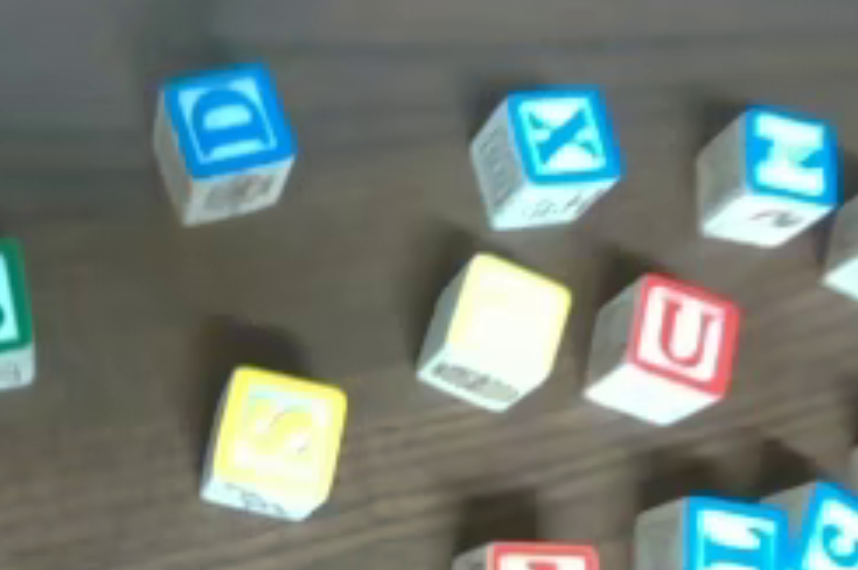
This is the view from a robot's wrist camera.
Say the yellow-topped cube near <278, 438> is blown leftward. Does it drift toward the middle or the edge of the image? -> the edge
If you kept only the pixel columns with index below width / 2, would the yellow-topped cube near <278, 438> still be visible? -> yes
